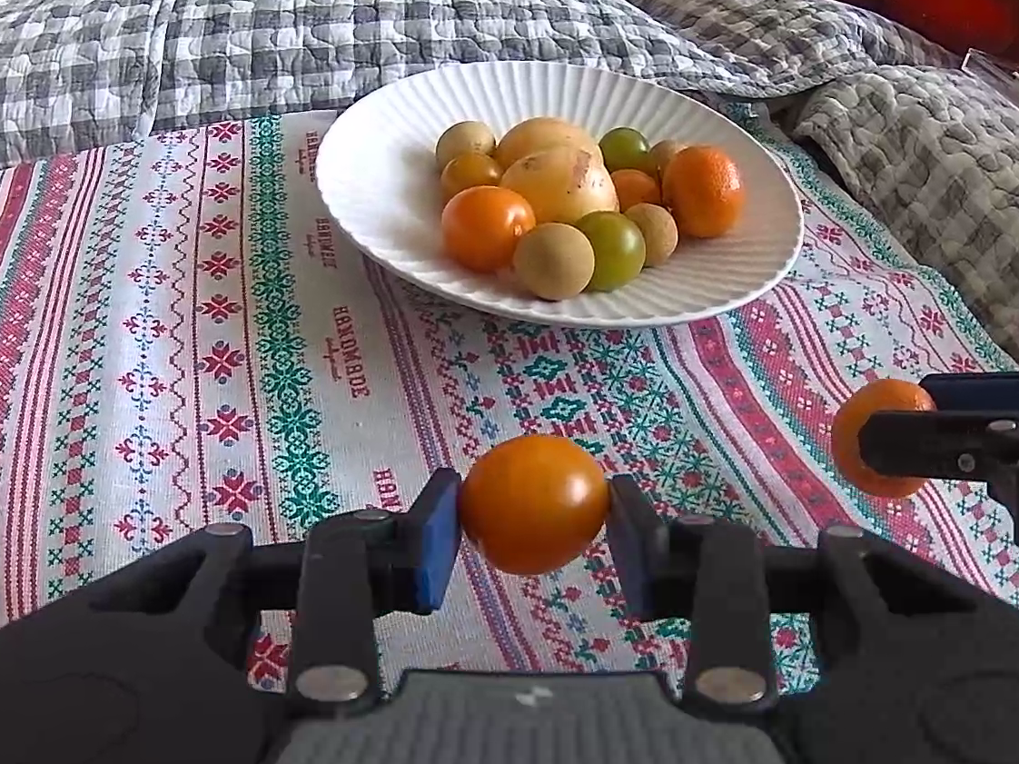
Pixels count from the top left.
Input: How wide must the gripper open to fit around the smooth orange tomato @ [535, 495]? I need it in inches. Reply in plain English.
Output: A grasp on the smooth orange tomato @ [535, 495] requires a jaw opening of about 1.3 inches.
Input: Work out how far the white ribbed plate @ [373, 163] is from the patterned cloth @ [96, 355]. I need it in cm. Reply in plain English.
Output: The distance from the white ribbed plate @ [373, 163] to the patterned cloth @ [96, 355] is 14.5 centimeters.
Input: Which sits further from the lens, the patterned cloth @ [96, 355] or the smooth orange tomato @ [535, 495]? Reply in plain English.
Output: Between the smooth orange tomato @ [535, 495] and the patterned cloth @ [96, 355], the more distant from the lens is the patterned cloth.
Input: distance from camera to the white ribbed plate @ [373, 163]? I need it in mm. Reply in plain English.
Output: The camera sees the white ribbed plate @ [373, 163] at a depth of 289 millimeters.
